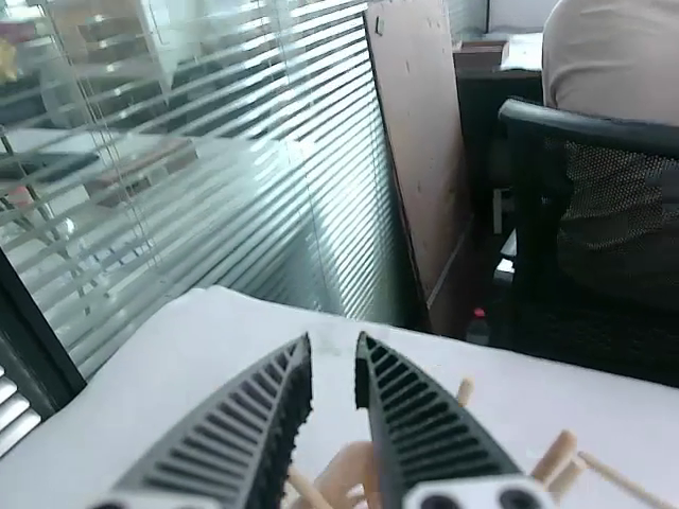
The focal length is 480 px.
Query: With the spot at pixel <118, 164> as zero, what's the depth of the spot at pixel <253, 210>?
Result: approx. 19.3 cm
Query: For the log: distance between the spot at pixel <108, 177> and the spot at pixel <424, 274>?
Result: approx. 87.7 cm
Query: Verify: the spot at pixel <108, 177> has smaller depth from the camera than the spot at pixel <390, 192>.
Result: yes
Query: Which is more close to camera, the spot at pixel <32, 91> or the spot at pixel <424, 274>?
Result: the spot at pixel <32, 91>
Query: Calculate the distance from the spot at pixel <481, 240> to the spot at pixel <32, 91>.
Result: approx. 145.3 cm
